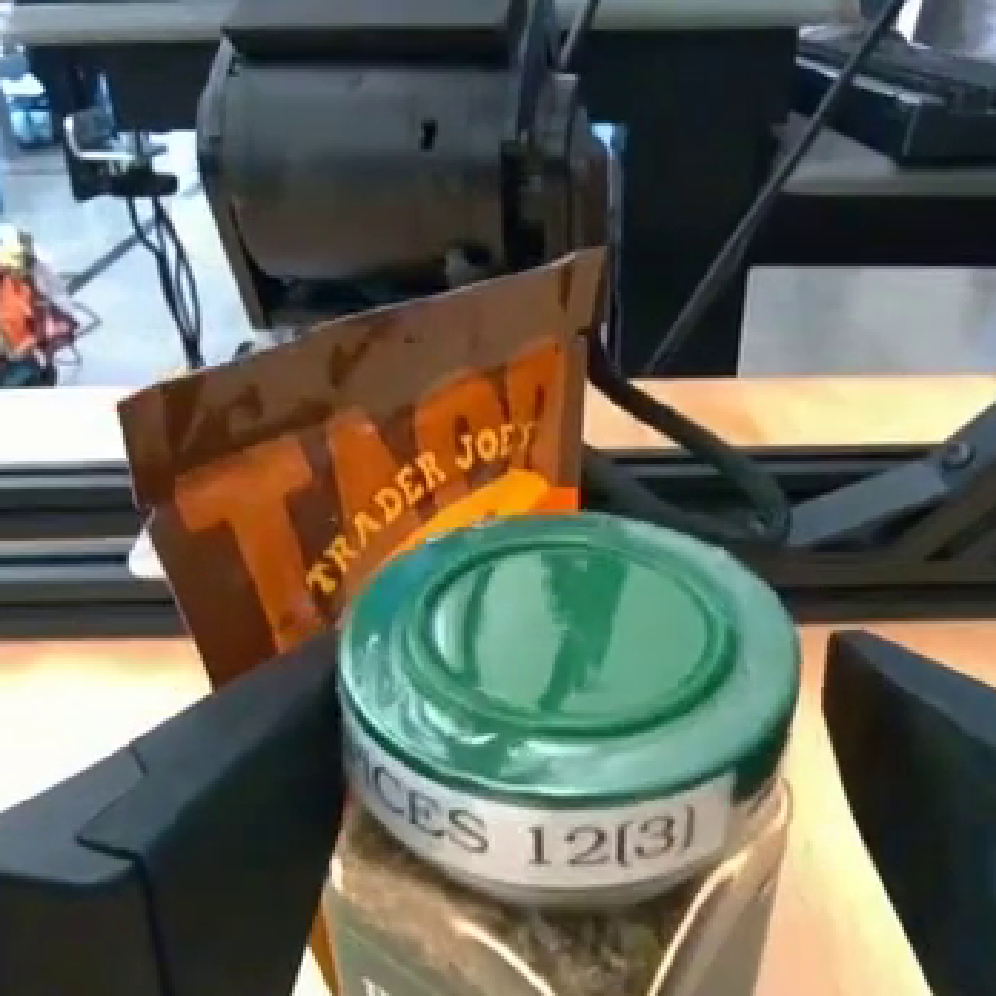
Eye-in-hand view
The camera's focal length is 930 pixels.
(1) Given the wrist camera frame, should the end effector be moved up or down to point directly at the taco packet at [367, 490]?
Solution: Up.
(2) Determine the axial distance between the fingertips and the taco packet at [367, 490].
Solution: 0.9 in.
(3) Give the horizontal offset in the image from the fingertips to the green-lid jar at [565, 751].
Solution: 0.2 in left.
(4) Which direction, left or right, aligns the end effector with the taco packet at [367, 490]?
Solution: Left.
